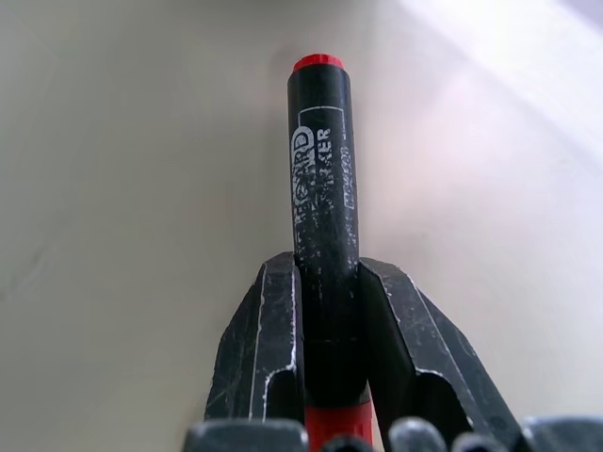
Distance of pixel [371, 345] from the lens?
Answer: 78 millimeters
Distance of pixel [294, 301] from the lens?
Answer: 70 millimeters
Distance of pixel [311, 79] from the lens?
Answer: 98 millimeters
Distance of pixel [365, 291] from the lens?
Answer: 84 millimeters
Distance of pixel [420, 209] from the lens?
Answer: 119 millimeters
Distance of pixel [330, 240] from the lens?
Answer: 88 millimeters
